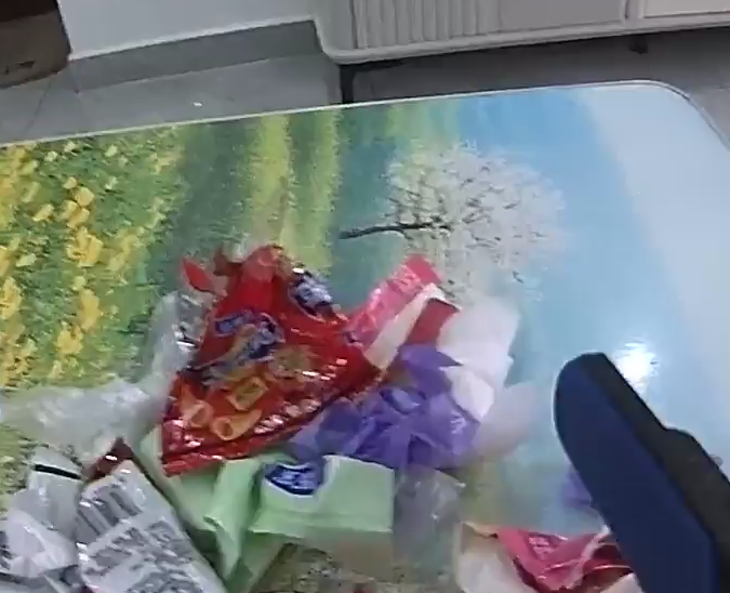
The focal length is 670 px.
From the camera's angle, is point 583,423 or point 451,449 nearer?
point 583,423

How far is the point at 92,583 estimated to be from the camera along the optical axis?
0.184 meters

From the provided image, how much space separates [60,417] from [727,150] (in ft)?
1.303

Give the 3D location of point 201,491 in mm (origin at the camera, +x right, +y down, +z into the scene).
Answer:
(-53, 68, 214)

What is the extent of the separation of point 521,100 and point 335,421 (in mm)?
293

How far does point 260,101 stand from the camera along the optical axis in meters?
1.353

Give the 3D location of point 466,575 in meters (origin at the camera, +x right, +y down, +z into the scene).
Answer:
(0.035, 0.091, 0.202)

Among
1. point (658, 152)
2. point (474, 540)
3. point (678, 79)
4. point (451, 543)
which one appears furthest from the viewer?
point (678, 79)

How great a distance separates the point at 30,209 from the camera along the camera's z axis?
1.251 ft

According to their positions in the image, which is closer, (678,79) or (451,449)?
(451,449)

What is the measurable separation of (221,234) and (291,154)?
0.078 metres

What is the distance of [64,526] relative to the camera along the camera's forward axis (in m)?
0.197

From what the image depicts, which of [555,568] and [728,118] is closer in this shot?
[555,568]

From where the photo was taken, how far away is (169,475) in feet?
0.707

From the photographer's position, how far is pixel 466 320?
26.3 centimetres

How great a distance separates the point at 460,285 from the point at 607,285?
2.87 inches

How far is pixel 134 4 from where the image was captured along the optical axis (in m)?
1.338

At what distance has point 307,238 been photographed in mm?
348

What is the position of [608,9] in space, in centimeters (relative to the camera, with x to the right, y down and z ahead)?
(51.3, -55.4, 119.7)

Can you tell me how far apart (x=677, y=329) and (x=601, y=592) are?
0.147 metres

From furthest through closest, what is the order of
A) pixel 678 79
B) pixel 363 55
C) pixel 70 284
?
pixel 678 79 > pixel 363 55 > pixel 70 284

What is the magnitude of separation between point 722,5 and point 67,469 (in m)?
1.522

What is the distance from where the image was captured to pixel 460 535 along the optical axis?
0.683 feet
